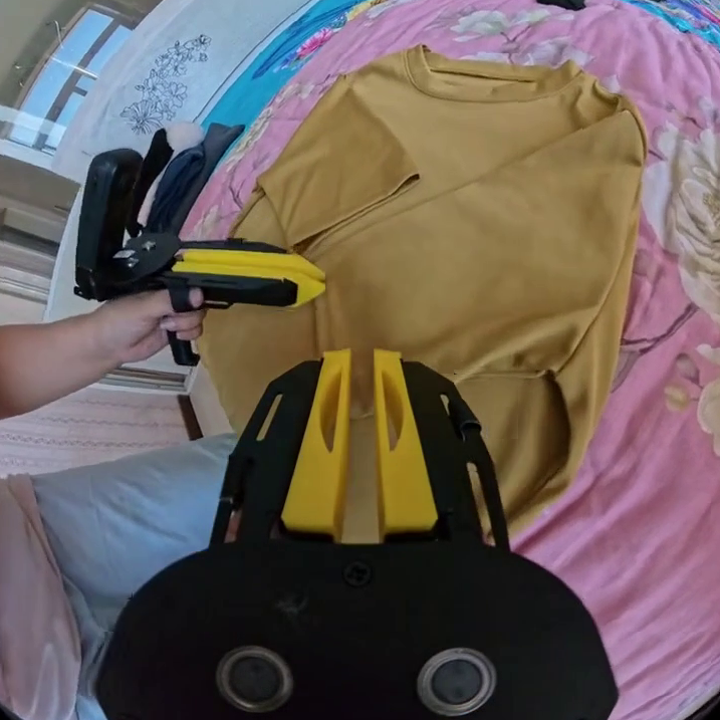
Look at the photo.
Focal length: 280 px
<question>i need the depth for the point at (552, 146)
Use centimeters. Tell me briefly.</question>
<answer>Its depth is about 13.7 cm.</answer>
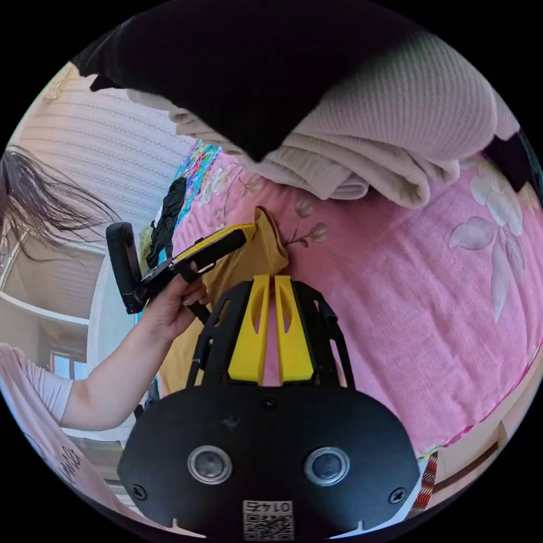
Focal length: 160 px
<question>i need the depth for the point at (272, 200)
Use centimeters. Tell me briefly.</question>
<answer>Its depth is about 22.2 cm.</answer>
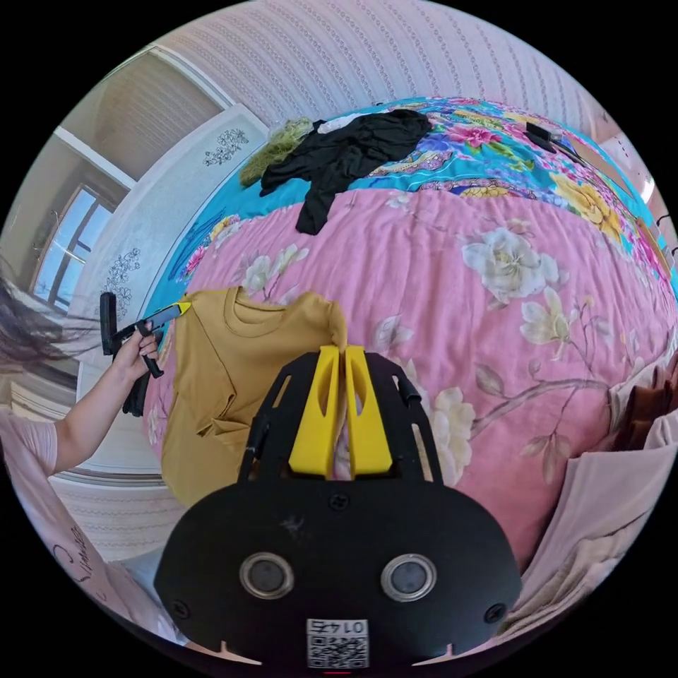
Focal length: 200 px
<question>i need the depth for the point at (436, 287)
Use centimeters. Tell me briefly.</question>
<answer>Its depth is about 19.2 cm.</answer>
